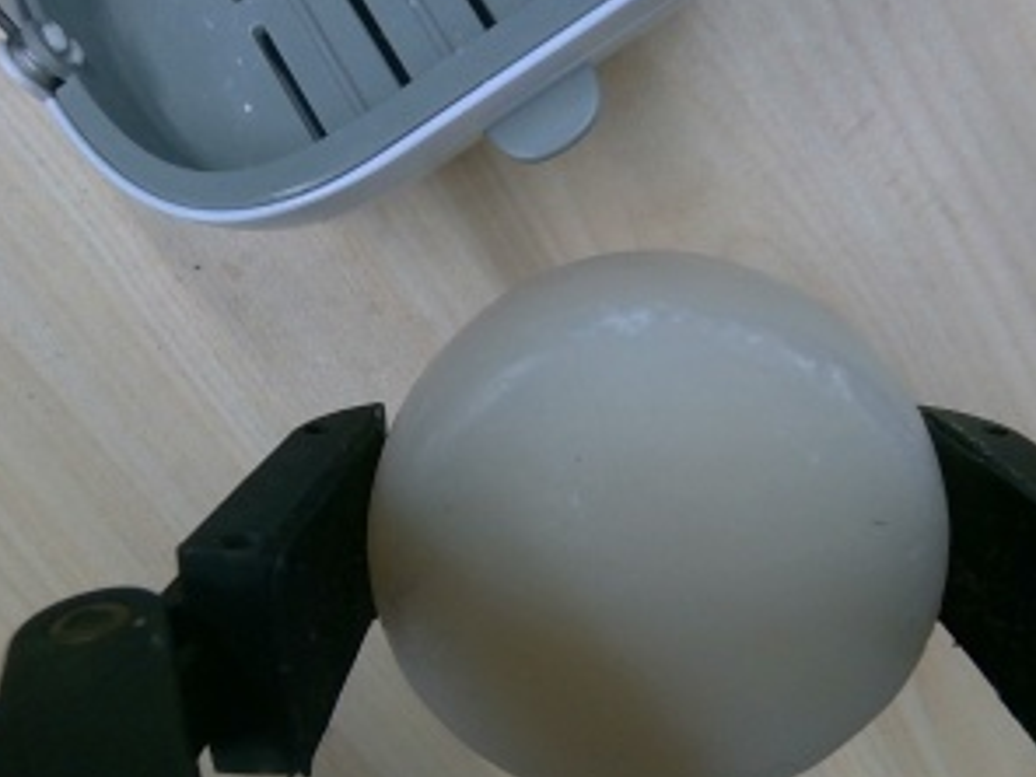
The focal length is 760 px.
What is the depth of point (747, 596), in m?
0.08
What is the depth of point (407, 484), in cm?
8.0
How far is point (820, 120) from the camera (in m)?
0.17
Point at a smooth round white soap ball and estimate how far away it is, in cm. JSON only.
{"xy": [659, 502], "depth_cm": 7.6}
